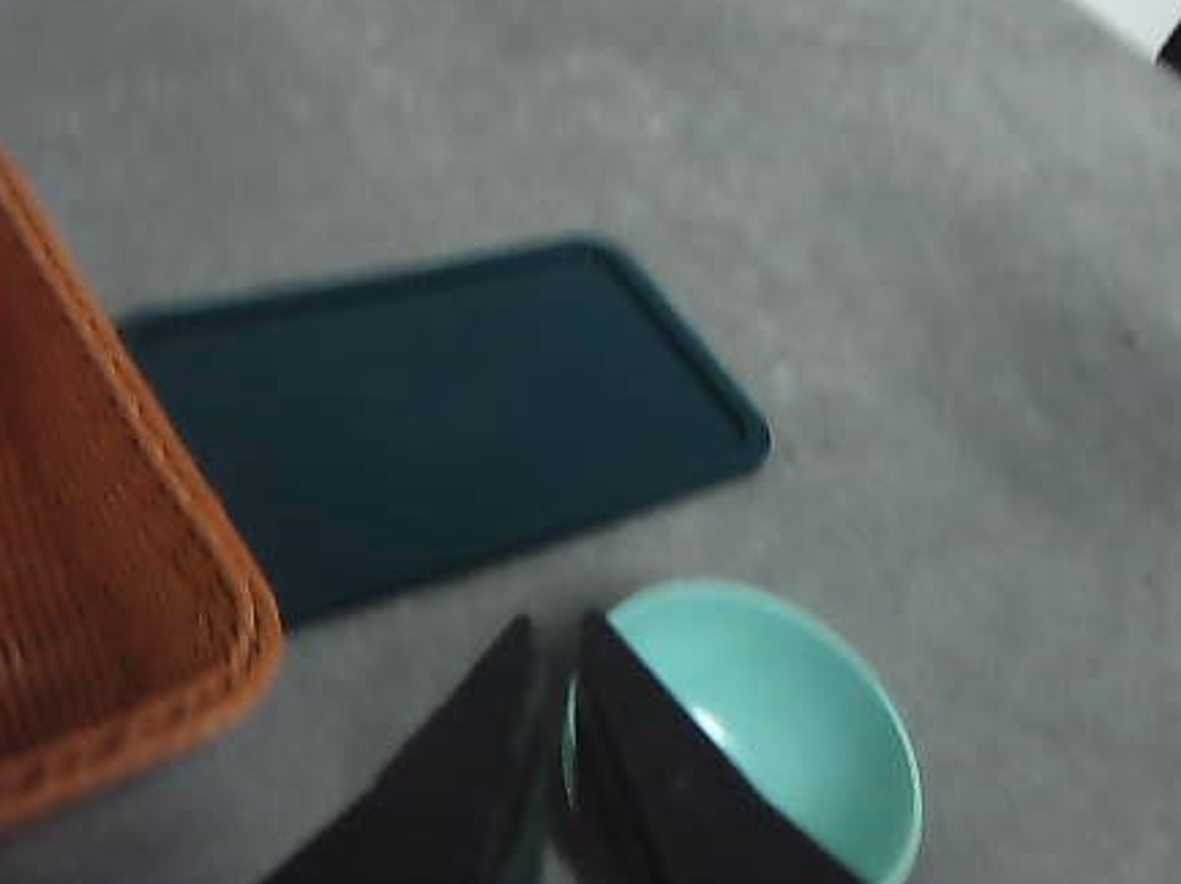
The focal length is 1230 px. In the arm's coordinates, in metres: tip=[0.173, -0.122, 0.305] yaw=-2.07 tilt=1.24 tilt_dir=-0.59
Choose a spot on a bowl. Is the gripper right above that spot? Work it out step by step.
Bowl: at (773, 724)
Going straight down, the gripper lands: below the picture
Gap right in the picture ≈ 0.145 m
Gap up in the picture ≈ 0.181 m
Picture right, in the arm's axes = (cos(yaw), sin(yaw)) = (cos(-2.07), sin(-2.07)) = (-0.479, -0.878)
Picture up, in the arm's axes = (-sin(yaw), cos(yaw)) = (0.878, -0.479)
Move = gap right * picture right + gap up * picture up = 0.145 * (-0.479, -0.878) + 0.181 * (0.878, -0.479) = (0.089, -0.214) m
Goal = tip + move = (0.173, -0.122) + (0.089, -0.214) = (0.262, -0.336) m
Length of the move = sqrt(0.089^2 + (-0.214)^2) = 0.232 m
Lined up (within 0.02 m)? 0.232 >= 0.02, so no
